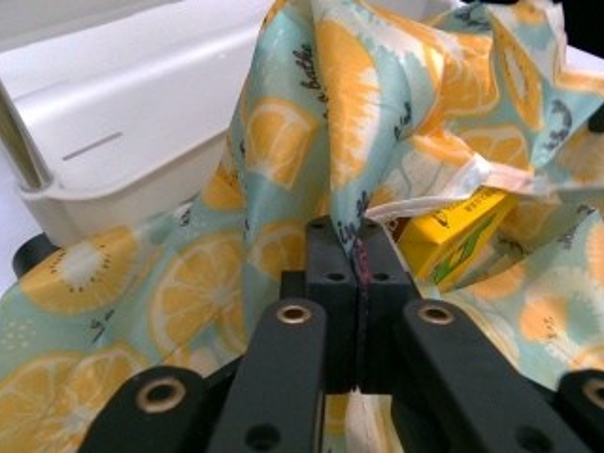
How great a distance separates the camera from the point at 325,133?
0.363 ft

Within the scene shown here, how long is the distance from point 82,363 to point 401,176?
0.147m

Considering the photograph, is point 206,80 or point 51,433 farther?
point 206,80

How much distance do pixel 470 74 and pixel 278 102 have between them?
2.74 inches

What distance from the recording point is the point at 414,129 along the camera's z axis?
0.114 meters

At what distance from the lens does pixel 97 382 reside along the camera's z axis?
16.3 cm

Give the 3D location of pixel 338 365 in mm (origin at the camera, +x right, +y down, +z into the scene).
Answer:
(7, 27, 80)

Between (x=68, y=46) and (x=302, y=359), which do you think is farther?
(x=68, y=46)

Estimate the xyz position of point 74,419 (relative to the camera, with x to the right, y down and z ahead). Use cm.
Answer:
(-8.8, 7.5, 15.7)

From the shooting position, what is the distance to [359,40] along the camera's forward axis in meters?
0.098

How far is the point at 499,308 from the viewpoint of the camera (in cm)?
17.9

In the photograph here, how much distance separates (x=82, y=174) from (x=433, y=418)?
0.702ft

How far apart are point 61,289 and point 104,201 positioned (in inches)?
1.57

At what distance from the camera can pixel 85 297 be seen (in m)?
0.169

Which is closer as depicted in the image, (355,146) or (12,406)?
(355,146)

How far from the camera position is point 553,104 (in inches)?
6.74

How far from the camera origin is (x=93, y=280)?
17.1 cm

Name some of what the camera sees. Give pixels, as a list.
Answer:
- yellow carton (455, 234)
